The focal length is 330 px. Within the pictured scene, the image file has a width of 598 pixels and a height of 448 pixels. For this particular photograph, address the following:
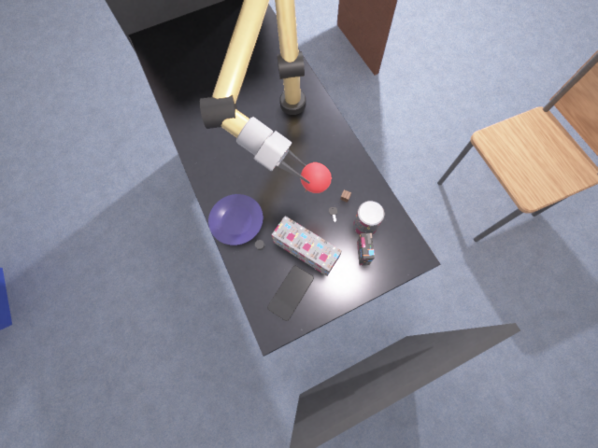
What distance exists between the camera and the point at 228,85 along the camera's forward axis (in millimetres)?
779

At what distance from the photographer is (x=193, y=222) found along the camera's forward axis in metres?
1.925

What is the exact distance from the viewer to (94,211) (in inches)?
77.40

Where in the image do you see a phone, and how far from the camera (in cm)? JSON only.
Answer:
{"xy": [291, 293], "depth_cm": 96.6}

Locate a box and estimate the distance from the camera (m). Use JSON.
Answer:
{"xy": [306, 245], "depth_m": 0.946}

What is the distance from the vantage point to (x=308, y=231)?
3.151 ft

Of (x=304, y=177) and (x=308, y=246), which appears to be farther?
(x=308, y=246)

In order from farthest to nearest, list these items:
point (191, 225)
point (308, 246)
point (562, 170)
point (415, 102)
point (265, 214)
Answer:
1. point (415, 102)
2. point (191, 225)
3. point (562, 170)
4. point (265, 214)
5. point (308, 246)

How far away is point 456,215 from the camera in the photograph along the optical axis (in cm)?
189.9

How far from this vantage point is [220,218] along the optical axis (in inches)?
41.56

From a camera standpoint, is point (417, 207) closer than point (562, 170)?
No

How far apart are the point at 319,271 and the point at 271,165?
0.369 m

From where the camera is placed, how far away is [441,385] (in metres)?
1.598

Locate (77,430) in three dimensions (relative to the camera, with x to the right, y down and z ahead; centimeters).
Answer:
(-104.4, 97.4, 157.2)

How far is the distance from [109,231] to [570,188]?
2316 mm

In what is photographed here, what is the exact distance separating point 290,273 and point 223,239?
229 mm

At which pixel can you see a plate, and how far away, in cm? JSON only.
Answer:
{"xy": [235, 219], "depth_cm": 105.6}

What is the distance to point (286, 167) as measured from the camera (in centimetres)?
78.3

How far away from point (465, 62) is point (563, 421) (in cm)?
215.4

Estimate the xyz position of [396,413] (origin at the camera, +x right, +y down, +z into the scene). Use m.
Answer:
(0.457, 0.889, 1.562)
